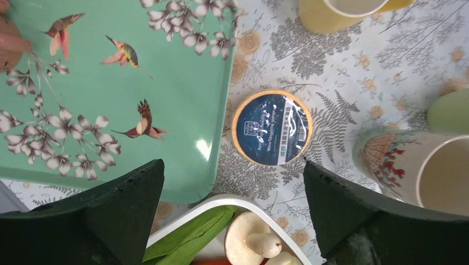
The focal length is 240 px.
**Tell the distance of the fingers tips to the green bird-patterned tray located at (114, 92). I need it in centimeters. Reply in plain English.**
I'd put it at 26.2 centimeters.

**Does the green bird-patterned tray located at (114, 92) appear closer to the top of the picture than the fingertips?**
Yes.

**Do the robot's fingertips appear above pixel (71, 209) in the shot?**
Yes.

